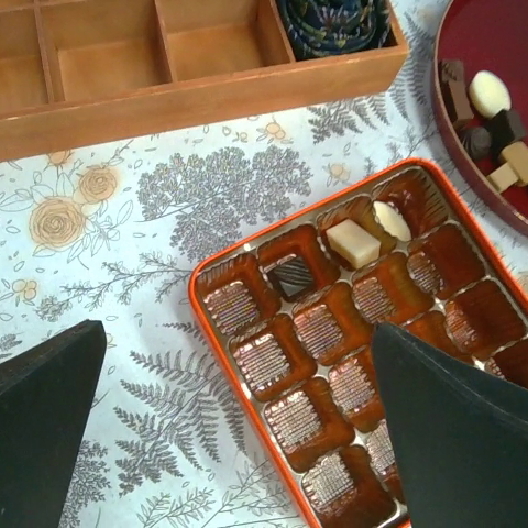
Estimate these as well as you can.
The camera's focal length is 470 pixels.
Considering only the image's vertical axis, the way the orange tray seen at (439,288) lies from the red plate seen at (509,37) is down.
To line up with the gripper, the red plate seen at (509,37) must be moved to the left in this image.
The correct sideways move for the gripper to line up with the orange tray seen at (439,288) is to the right.
